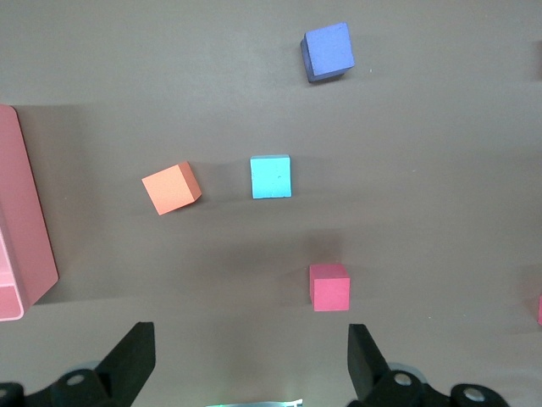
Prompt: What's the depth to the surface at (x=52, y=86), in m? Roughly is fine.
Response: I'd estimate 0.51 m.

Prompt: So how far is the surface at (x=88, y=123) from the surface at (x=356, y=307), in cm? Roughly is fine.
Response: It's about 56 cm.

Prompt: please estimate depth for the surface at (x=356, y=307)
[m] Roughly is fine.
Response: 0.61 m from the camera.

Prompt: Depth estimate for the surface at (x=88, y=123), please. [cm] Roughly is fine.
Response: Roughly 52 cm from the viewpoint.

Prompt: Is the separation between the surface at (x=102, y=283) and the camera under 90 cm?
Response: yes

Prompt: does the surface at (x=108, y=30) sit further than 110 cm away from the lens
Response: no

